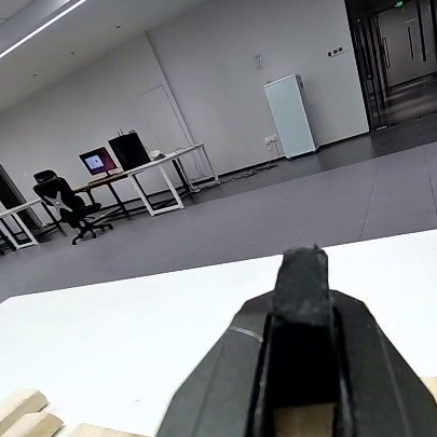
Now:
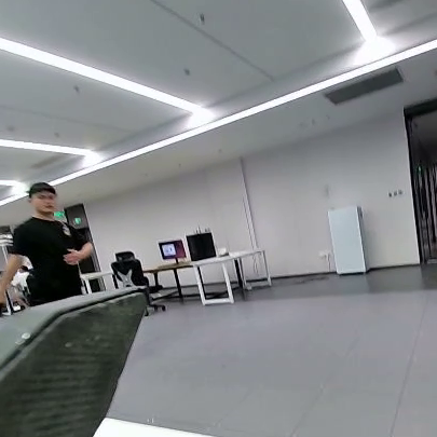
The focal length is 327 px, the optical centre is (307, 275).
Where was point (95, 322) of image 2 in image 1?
on the gripper
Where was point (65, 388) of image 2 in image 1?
on the gripper
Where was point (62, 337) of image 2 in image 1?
on the gripper
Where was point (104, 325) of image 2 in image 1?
on the gripper
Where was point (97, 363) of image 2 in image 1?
on the gripper
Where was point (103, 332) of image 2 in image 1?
on the gripper
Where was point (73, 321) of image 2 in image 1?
on the gripper
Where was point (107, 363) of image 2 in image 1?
on the gripper
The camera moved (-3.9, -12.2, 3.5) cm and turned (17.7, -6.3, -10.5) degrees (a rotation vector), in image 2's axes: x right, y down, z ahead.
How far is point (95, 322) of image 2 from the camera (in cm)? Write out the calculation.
In image 1: it moves with the camera, so can't triangulate
Depth by eye ≈ 7.3 cm
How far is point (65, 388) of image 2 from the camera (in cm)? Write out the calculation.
In image 1: it moves with the camera, so can't triangulate
Depth by eye ≈ 6.4 cm
